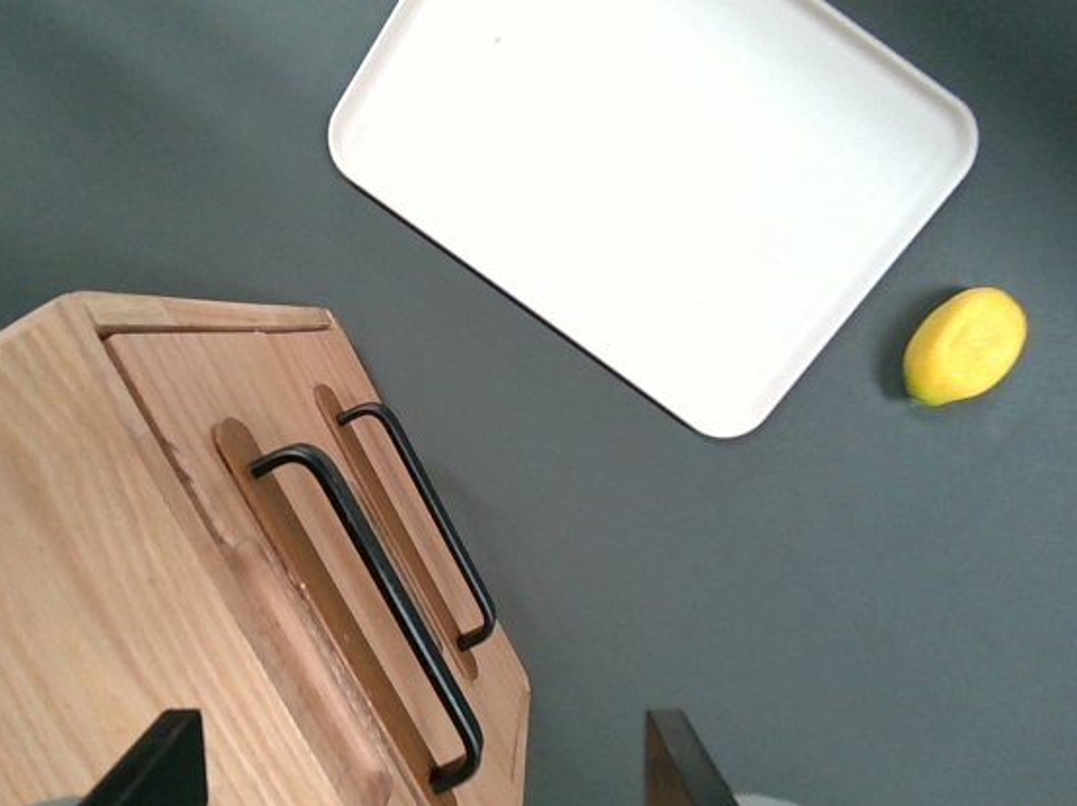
Please tell me the depth of the thin dark bar handle at (448, 775) as seen from the camera. Roughly is fine. Answer: Close to 32cm.
Would you mind estimating how wide the lemon is? Roughly is fine. Answer: Just about 6cm.
If I drew a straight line from the thin dark bar handle at (448, 775) to the lemon at (971, 338), how long would it be? Roughly is fine. Answer: Approximately 43cm.
